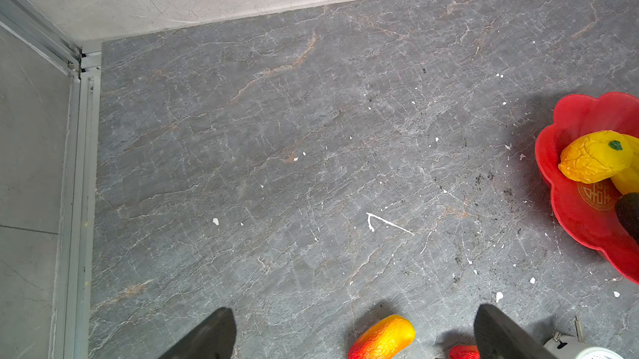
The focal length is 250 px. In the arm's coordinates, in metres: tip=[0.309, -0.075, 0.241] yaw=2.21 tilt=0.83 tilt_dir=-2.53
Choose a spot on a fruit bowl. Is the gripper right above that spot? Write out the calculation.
Fruit bowl: at (583, 203)
Where the gripper would land: (347, 297)
Gap right in the picture ≈ 0.337 m
Gap up in the picture ≈ 0.113 m
Picture right, in the arm's axes = (cos(yaw), sin(yaw)) = (cos(2.21), sin(2.21)) = (-0.597, 0.803)
Picture up, in the arm's axes = (-sin(yaw), cos(yaw)) = (-0.803, -0.597)
Move = gap right · picture right + gap up · picture up = 0.337 · (-0.597, 0.803) + 0.113 · (-0.803, -0.597) = (-0.292, 0.203) m
Target = tip + move = (0.309, -0.075) + (-0.292, 0.203) = (0.017, 0.128) m
Distance to move = √((-0.292)² + 0.203²) = 0.356 m
Lined up (within 0.02 m)? 0.356 ≥ 0.02, so no
